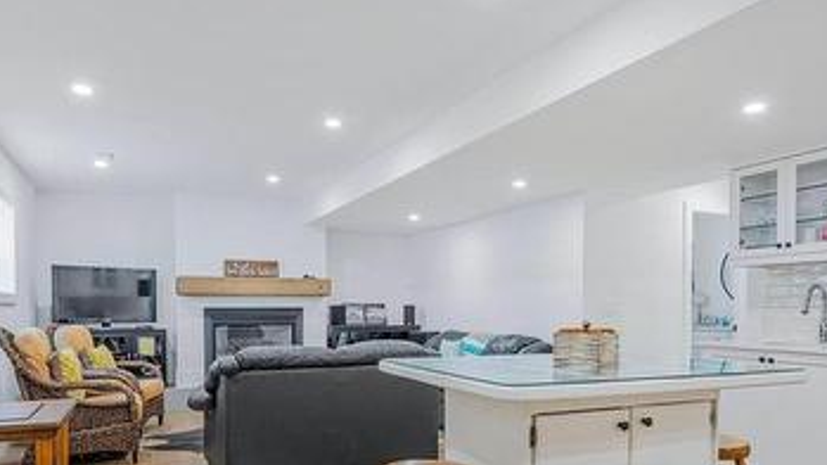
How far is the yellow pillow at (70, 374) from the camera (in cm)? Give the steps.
Endpoints: (63, 349), (78, 399)
True span: about 36.0 cm
Apparent span = sqrt((78 - 63)^2 + (399 - 349)^2) = 52 px
Focal length: about 630 px
Depth = focal length * true span / apparent span = 630 * 36.0 / 52 = 436.2 cm
